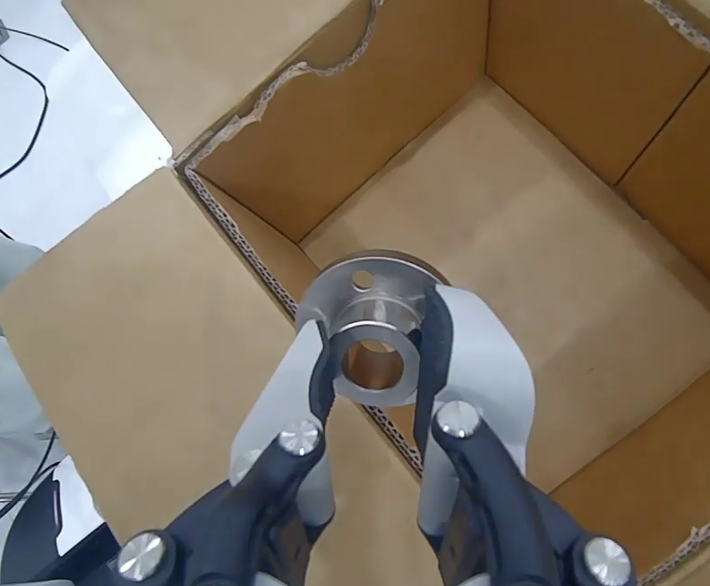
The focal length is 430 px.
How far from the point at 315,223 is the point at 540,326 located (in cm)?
20.4

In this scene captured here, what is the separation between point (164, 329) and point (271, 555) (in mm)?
163

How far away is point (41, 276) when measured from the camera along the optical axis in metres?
0.230

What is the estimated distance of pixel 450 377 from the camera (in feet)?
0.302

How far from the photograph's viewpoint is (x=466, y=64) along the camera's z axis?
0.332 meters

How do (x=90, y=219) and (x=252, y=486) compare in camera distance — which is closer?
(x=252, y=486)

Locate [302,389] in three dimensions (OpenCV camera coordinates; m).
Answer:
(-0.013, 0.023, 0.102)

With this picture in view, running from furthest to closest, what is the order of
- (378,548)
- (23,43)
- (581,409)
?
(23,43) → (581,409) → (378,548)

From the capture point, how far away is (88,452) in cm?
19.9

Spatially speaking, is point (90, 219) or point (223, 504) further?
point (90, 219)

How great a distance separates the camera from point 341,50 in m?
0.248

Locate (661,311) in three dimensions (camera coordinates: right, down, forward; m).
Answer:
(0.228, 0.013, 0.298)

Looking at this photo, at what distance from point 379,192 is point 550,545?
1.096 feet

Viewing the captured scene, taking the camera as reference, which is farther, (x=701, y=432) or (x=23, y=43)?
(x=23, y=43)

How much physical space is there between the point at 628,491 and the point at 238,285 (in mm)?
243

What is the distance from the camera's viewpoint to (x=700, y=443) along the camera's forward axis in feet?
0.682

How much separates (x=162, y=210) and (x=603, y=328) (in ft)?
0.999

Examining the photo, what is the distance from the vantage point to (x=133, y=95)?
0.804 feet

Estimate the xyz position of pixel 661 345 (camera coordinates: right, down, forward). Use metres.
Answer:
(0.226, 0.038, 0.294)

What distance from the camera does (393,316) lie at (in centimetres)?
12.2

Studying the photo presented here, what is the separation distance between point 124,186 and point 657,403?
513 mm

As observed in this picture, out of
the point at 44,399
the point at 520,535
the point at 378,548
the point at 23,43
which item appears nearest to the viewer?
the point at 520,535

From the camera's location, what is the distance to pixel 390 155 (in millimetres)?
366
